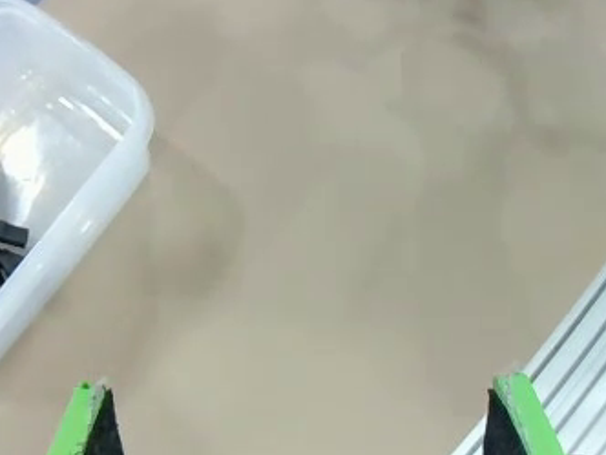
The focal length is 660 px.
1. What's the spatial distance between the spot at pixel (234, 251) and the spot at pixel (413, 119)? [m] Number only.
0.206
2. How far is the spot at pixel (132, 326) from me, looking through this camera? [m] Number only.
0.551
3. Is the spot at pixel (234, 251) less than 0.3 m from the camera?
no
4. Between the spot at pixel (132, 326) and the spot at pixel (110, 99), what's the distance? [m] Number only.
0.193
5. Any idea how far the spot at pixel (119, 362) is from the spot at pixel (163, 57)? [m] Number only.
0.292
6. What's the depth to the spot at pixel (110, 99)? [m] Number only.
0.529
7. How far is the spot at pixel (119, 362) from where the picture was taken? [m] Number only.
0.543
8. Checking: how far is the spot at pixel (163, 57) from my camera right now? [m] Number only.
0.623
